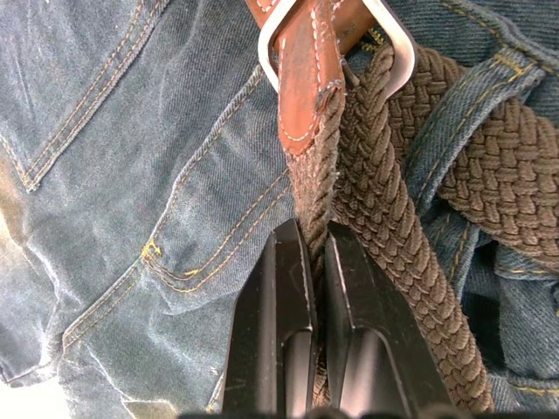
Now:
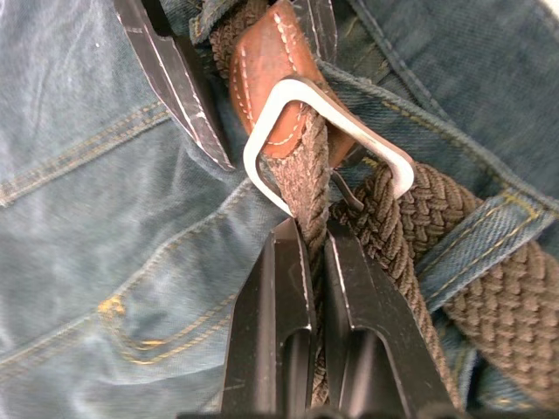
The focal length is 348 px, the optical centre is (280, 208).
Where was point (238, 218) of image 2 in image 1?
[233, 133]
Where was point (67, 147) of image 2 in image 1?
[62, 117]
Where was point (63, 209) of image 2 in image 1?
[80, 177]
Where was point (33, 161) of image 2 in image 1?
[41, 140]
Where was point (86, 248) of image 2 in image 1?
[110, 206]
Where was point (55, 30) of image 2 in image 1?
[7, 0]
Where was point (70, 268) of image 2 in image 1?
[105, 227]
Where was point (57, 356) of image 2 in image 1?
[121, 304]
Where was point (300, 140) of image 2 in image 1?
moved
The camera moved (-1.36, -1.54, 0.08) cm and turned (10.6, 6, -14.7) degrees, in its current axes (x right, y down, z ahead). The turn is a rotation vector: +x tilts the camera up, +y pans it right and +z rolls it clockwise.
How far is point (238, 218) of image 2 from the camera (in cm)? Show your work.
Match in image 1: (233, 133)
Lens distortion: small
Without the rotation = (233, 133) rotated by (-10.6, -6, 14.7) degrees = (210, 183)
Parallax in y = 183 - 218 = -35 px
Pixels from centre = 183 - 208 = -25 px
Depth = (focal length · move down - pixels from centre · move ahead) / parallax = (348 · (-1.54) - (-25) · 0.08) / (-35) = (-535.92 - (-2)) / (-35) = -533.92 / (-35) = 15.3 cm
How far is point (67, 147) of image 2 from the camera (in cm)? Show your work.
Match in image 1: (62, 117)
Lens distortion: small
Without the rotation = (62, 117) rotated by (-10.6, -6, 14.7) degrees = (43, 121)
Parallax in y = 121 - 147 = -26 px
Pixels from centre = 121 - 208 = -87 px
Depth = (focal length · move down - pixels from centre · move ahead) / parallax = (348 · (-1.54) - (-87) · 0.08) / (-26) = (-535.92 - (-6.96)) / (-26) = -528.96 / (-26) = 20.3 cm
